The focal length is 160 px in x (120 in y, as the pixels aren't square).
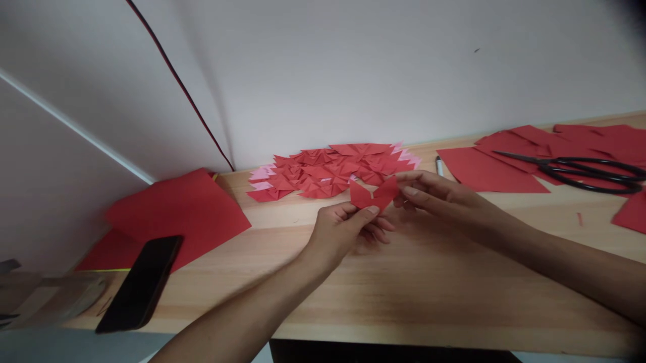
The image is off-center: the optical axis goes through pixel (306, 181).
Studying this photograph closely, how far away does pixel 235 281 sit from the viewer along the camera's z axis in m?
0.244

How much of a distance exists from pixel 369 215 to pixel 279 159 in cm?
27.6

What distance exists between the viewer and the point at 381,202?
0.216 m

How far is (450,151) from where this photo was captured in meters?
0.338

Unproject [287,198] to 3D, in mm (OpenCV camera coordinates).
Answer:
(-41, 48, 340)

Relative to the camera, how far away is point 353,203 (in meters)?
0.220

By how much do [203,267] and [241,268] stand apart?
73mm

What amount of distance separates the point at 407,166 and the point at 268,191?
0.964 feet

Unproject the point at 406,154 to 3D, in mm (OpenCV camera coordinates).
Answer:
(219, -79, 349)

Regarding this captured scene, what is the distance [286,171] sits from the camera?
37.2 centimetres

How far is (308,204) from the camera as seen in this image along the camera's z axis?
0.318 meters

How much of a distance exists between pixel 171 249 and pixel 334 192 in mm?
343

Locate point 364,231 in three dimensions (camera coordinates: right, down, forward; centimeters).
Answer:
(8.3, 9.4, 22.8)

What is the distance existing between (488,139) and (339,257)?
44.6 centimetres

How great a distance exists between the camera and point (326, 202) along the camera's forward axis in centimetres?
31.3

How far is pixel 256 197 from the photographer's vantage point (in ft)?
1.174

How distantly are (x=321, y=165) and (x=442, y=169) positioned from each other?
0.233m

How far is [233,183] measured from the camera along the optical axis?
0.426 meters
